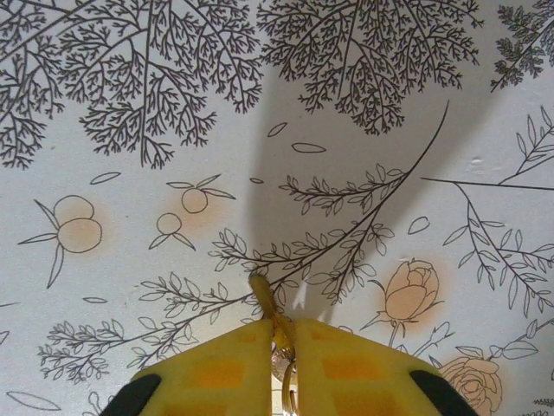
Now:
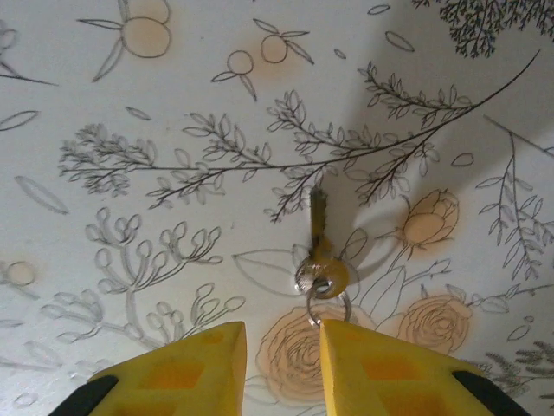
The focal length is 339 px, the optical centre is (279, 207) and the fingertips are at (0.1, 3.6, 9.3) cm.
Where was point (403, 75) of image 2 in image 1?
[325, 175]
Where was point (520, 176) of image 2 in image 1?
[485, 217]
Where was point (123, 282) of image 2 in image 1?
out of view
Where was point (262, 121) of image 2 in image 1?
[208, 265]
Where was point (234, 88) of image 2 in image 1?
[171, 247]
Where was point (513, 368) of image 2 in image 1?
out of view
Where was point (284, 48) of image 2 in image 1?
[203, 196]
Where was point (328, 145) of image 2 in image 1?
[278, 262]
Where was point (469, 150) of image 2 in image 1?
[420, 214]
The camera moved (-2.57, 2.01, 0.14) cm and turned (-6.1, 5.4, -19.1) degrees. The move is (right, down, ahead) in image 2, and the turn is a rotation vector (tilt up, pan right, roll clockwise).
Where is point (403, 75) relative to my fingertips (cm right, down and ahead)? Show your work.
Same point in image 1: (325, 175)
Lens distortion: small
Without the rotation = (325, 175) rotated by (6.1, -5.4, 19.1) degrees = (308, 151)
Shift in x = 308 - 403 = -95 px
Pixels from centre = 308 - 279 = 29 px
Depth = (focal length * move right - pixels from centre * move ahead) / shift = (339 * (-2.57) - 29 * 0.14) / (-95) = (-871.23 - 4.06) / (-95) = -875.29 / (-95) = 9.2 cm
Right of the camera = (x - centre x) * depth / focal length = (403 - 279) * 9.2 / 339 = 3.4 cm
Down from the camera = (y - centre y) * depth / focal length = (75 - 207) * 9.2 / 339 = -3.6 cm
Offset = (right, down, depth) - fingertips = (3.4, -3.6, 9.2) - (0.1, 3.6, 9.3) = (3.3, -7.2, -0.1) cm
Is that point where the fingertips would close? no
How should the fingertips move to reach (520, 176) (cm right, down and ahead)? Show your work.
Same point in image 1: (485, 217)
Lens distortion: small
Without the rotation = (485, 217) rotated by (6.1, -5.4, 19.1) degrees = (435, 240)
Shift in x = 435 - 520 = -85 px
Pixels from centre = 435 - 279 = 156 px
Depth = (focal length * move right - pixels from centre * move ahead) / shift = (339 * (-2.57) - 156 * 0.14) / (-85) = (-871.23 - 21.84) / (-85) = -893.07 / (-85) = 10.5 cm
Right of the camera = (x - centre x) * depth / focal length = (520 - 279) * 10.5 / 339 = 7.5 cm
Down from the camera = (y - centre y) * depth / focal length = (176 - 207) * 10.5 / 339 = -1.0 cm
Offset = (right, down, depth) - fingertips = (7.5, -1.0, 10.5) - (0.1, 3.6, 9.3) = (7.4, -4.6, 1.2) cm
Is that point where the fingertips would close? no
